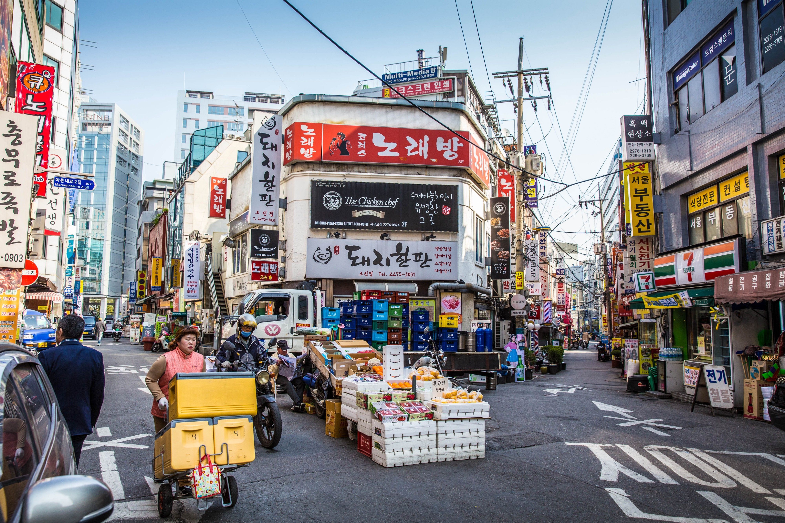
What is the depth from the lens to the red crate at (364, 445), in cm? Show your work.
Opposite edges: (357, 431), (370, 457)
Real span across the view ≈ 42.7 cm
Apparent span = √((370 - 357)² + (457 - 431)²) = 29 px
Focal length ≈ 550 px
Depth = focal length × real span / apparent span = 550 × 42.7 / 29 = 809.8 cm
